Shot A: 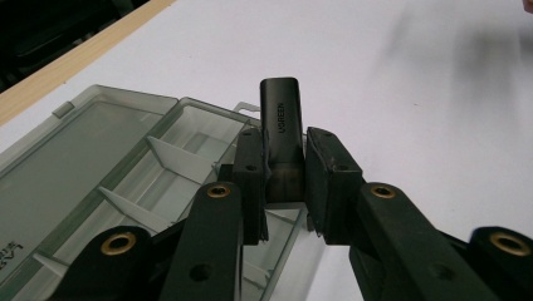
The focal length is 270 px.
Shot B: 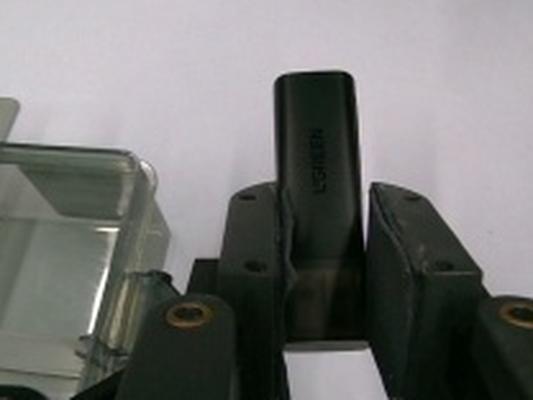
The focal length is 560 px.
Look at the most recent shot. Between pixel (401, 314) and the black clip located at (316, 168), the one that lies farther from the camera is the black clip located at (316, 168).
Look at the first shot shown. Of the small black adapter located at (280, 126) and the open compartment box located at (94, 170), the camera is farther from the open compartment box.
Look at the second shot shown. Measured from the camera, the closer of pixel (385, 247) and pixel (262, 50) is pixel (385, 247).
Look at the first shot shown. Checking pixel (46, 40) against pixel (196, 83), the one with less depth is pixel (196, 83).
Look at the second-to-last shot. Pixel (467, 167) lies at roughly 22.2 cm from the camera.
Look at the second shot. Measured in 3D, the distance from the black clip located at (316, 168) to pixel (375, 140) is 9.0 cm.
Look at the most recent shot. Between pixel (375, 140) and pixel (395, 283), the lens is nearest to pixel (395, 283).
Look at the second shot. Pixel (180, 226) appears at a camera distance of 17.7 cm.
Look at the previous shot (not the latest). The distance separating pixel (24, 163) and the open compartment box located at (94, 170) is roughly 6.7 cm.
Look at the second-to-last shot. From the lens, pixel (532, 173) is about 21.6 cm away.
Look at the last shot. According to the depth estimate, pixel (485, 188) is 17.5 cm from the camera.
